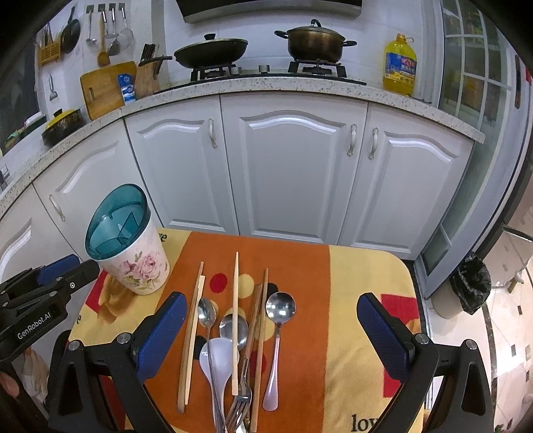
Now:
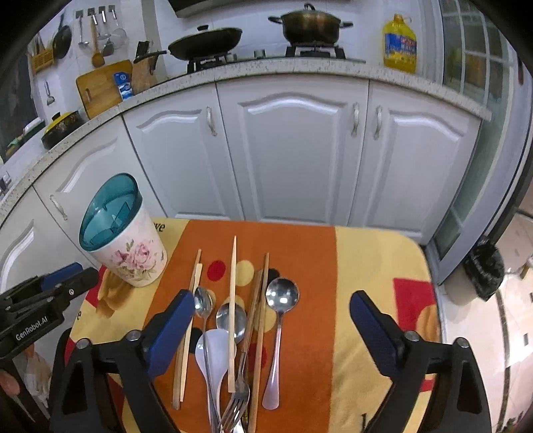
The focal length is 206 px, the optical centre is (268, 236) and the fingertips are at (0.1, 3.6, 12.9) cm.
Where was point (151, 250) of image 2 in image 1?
[157, 261]
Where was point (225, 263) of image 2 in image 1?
[227, 276]
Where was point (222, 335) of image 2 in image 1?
[225, 343]
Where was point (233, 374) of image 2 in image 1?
[236, 379]
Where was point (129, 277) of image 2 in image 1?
[133, 286]
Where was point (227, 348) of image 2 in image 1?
[230, 355]
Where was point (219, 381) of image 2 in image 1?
[223, 385]
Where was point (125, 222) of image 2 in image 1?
[135, 235]
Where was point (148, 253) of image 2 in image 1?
[154, 264]
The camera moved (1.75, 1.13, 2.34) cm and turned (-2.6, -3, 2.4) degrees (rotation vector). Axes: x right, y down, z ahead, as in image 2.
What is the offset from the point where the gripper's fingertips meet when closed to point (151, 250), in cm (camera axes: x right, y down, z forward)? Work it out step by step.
Match in image 1: (157, 261)
Lens distortion: too large to triangulate
Estimated depth ≈ 26.3 cm
Right of the camera ≈ -16.9 cm
Down from the camera ≈ 2.0 cm
From the fingertips = (right, down, depth) - fingertips = (-16.9, 2.0, 26.3) - (0.1, 3.6, 12.9) = (-17.0, -1.6, 13.4) cm
Would closing now pinch that exact spot? no
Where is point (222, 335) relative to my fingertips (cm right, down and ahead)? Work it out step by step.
Match in image 1: (225, 343)
Lens distortion: significant, but it mostly cancels in the depth
Corrected for the turn = (225, 343) rotated by (2.6, 3, -2.4) degrees = (241, 332)
Shift in x = 241 - 222 = 19 px
Pixels from centre = 241 - 268 = -27 px
Depth = (focal length × move right - pixels from centre × move ahead) / shift = (206 × 1.75 - (-27) × 2.34) / 19 = (360.5 - (-63.18)) / 19 = 423.68 / 19 = 22.3 cm
Right of the camera ≈ -5.6 cm
Down from the camera ≈ 11.8 cm
From the fingertips = (right, down, depth) - fingertips = (-5.6, 11.8, 22.3) - (0.1, 3.6, 12.9) = (-5.7, 8.2, 9.4) cm
Would closing now pinch that exact spot? no
